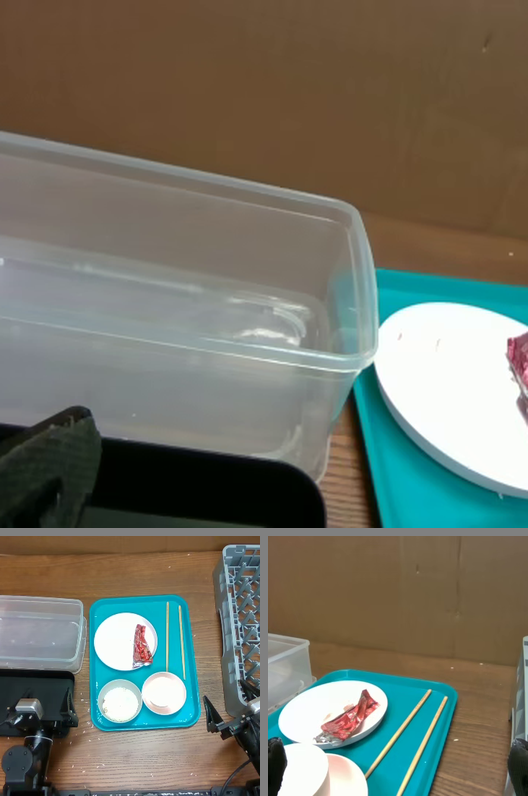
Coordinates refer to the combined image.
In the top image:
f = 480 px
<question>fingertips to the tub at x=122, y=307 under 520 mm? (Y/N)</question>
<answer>Y</answer>
